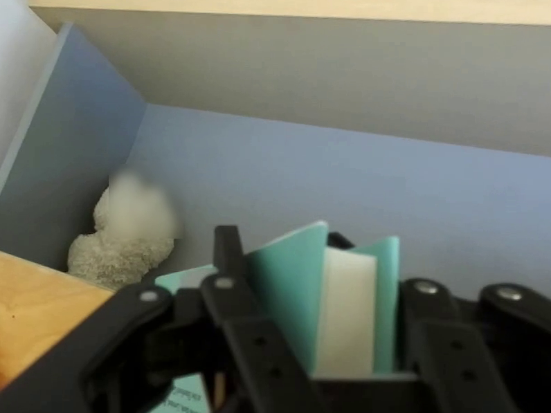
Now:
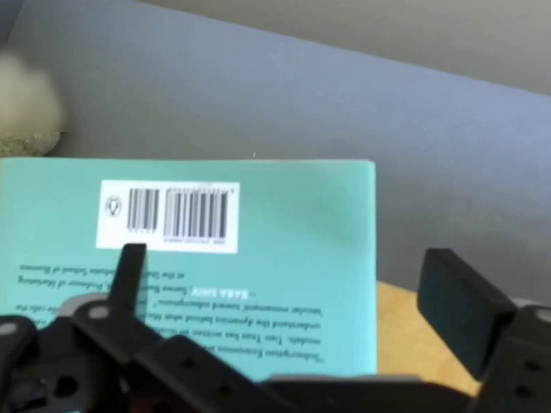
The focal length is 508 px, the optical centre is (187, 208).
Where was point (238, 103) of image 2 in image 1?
[343, 203]
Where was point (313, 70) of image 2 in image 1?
[419, 165]
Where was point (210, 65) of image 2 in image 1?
[312, 168]
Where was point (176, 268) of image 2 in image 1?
hidden
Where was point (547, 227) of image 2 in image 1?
out of view
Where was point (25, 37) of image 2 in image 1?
[142, 155]
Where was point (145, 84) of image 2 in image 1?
[250, 190]
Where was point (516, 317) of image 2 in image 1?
on the gripper
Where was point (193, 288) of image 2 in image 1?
out of view
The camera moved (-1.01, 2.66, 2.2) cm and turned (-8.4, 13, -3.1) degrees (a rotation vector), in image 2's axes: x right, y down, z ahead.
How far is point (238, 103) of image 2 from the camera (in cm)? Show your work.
Match in image 1: (343, 203)
Lens distortion: small
Without the rotation = (343, 203) rotated by (8.4, -13, 3.1) degrees = (226, 135)
Shift in y = 135 - 103 = 32 px
Pixels from centre = 135 - 208 = -73 px
Depth = (focal length × move down - pixels from centre × move ahead) / shift = (508 × 2.66 - (-73) × 2.2) / 32 = (1351.28 - (-160.6)) / 32 = 1511.88 / 32 = 47.2 cm
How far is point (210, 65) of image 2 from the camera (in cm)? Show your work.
Match in image 1: (312, 168)
Lens distortion: small
Without the rotation = (312, 168) rotated by (8.4, -13, 3.1) degrees = (200, 97)
Shift in y = 97 - 65 = 32 px
Pixels from centre = 97 - 208 = -111 px
Depth = (focal length × move down - pixels from centre × move ahead) / shift = (508 × 2.66 - (-111) × 2.2) / 32 = (1351.28 - (-244.2)) / 32 = 1595.48 / 32 = 49.9 cm
